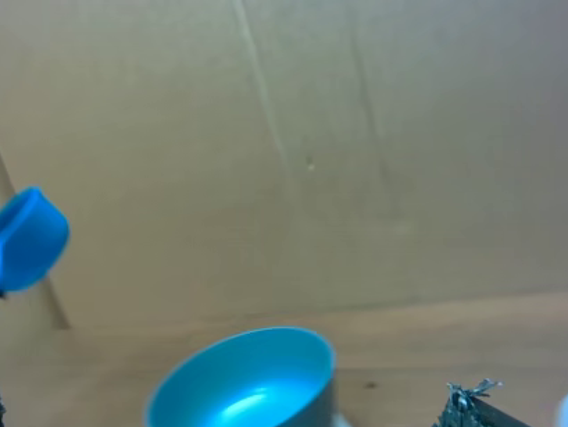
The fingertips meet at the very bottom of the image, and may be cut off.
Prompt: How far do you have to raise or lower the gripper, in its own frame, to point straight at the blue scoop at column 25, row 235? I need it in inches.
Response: down: 2.5 inches

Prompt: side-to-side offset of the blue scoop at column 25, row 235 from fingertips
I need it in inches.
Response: left: 6.1 inches

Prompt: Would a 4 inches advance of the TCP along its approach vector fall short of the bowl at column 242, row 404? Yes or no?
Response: yes

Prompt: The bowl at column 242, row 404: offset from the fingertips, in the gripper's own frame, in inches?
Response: right: 0.6 inches, down: 10.0 inches, forward: 10.6 inches

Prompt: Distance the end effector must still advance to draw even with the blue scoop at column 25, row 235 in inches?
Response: 9.8 inches

